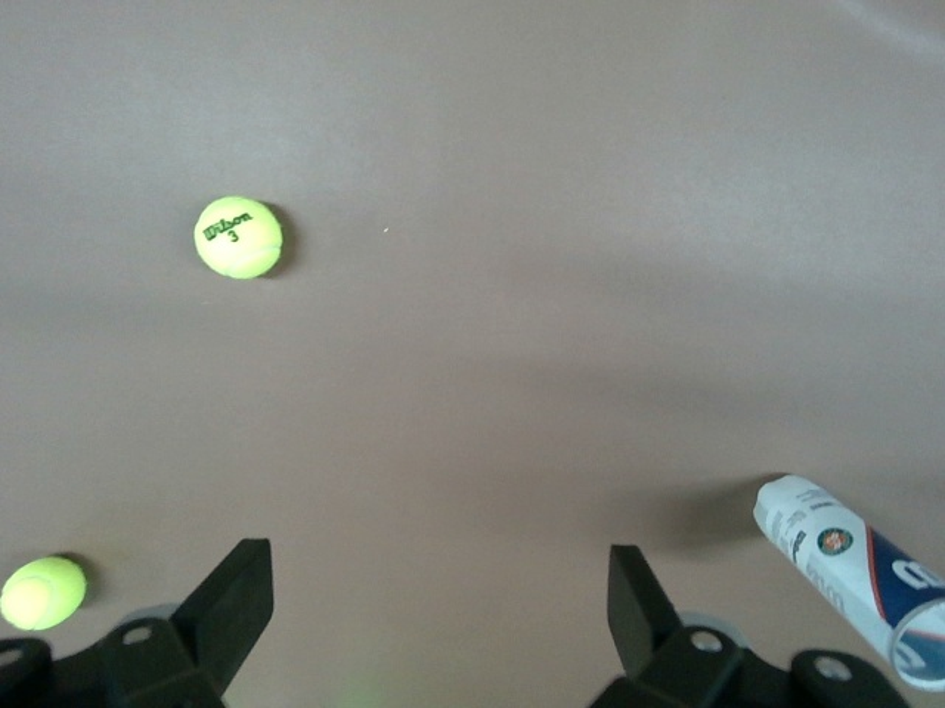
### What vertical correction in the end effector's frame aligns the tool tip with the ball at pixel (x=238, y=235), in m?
Move 0.137m up.

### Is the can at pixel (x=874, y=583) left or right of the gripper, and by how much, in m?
Best guess: 0.319m to the right.

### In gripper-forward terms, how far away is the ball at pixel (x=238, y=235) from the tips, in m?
0.308m along the approach axis.

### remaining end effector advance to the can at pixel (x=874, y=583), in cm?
Approximately 26.7cm.

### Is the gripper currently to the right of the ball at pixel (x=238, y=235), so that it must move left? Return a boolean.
True

